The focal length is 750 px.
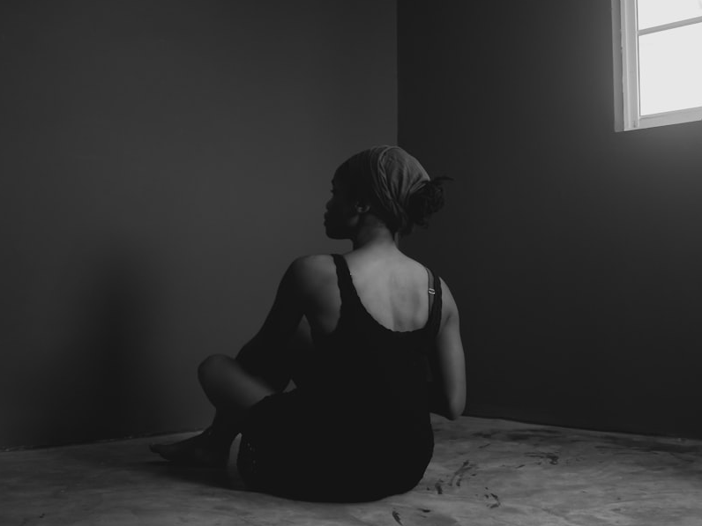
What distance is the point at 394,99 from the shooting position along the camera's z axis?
3.91 meters

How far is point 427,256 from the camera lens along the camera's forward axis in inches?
147

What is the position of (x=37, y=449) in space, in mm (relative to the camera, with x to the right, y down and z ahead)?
(-1062, 634, 2526)

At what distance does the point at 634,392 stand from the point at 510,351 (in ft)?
1.91

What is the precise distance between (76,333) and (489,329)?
1.82 m

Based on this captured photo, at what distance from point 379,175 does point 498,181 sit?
1707 millimetres

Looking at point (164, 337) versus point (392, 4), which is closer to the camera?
point (164, 337)

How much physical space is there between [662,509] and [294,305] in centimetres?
104

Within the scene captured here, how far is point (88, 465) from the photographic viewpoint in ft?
7.48

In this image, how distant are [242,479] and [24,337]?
3.34 feet

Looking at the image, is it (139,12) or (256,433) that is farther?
(139,12)

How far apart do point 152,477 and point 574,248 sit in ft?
6.58

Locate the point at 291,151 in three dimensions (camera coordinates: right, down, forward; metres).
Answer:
(-0.27, -0.50, 3.36)

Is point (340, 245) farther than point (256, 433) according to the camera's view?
Yes

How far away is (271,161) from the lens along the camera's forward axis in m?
3.27

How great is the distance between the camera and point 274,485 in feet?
6.16

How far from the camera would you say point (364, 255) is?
6.27ft

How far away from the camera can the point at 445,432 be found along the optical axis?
310 cm

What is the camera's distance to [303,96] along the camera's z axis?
3424 millimetres

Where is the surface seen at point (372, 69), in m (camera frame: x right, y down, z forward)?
(0.11, -0.98, 3.79)

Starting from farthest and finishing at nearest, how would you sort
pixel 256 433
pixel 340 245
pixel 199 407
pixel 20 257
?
1. pixel 340 245
2. pixel 199 407
3. pixel 20 257
4. pixel 256 433

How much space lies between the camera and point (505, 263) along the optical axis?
3.44 metres

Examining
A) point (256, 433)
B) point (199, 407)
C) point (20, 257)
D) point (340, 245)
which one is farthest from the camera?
point (340, 245)
